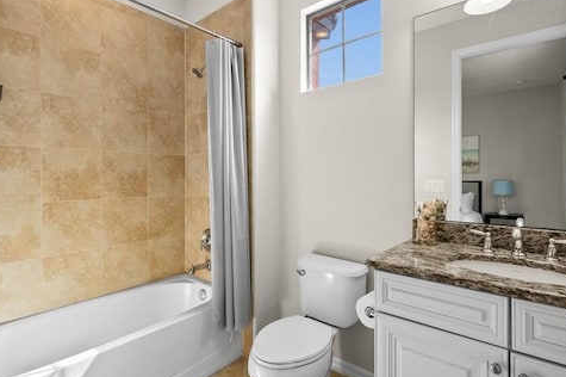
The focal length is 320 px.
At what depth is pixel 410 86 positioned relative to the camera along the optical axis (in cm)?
165

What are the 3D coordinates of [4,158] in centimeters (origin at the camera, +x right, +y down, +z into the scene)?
(-157, -17, 170)

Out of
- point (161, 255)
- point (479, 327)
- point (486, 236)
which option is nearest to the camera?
point (479, 327)

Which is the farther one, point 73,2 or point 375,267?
point 73,2

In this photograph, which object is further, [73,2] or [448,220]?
[73,2]

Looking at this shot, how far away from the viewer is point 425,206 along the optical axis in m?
1.53

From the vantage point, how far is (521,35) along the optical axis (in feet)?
4.47

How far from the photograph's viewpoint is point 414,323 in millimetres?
1136

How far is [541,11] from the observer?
1308mm

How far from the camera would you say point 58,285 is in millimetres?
1939

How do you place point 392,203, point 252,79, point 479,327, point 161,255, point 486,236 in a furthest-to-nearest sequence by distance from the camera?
point 161,255 > point 252,79 > point 392,203 > point 486,236 > point 479,327

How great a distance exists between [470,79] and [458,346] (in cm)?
114

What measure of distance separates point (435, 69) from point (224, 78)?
1.21 metres

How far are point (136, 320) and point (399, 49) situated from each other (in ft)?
7.99

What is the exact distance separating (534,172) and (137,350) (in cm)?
202

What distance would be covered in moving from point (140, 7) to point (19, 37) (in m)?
0.85

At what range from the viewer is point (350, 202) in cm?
191

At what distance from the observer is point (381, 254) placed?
1.29 metres

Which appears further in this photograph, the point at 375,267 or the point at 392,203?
the point at 392,203

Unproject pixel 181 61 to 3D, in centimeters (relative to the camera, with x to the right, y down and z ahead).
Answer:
(-85, -106, 257)

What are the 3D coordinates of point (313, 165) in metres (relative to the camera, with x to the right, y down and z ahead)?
(0.20, -0.16, 2.06)

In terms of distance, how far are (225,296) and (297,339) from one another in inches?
23.9

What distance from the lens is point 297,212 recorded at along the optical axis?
7.15 feet
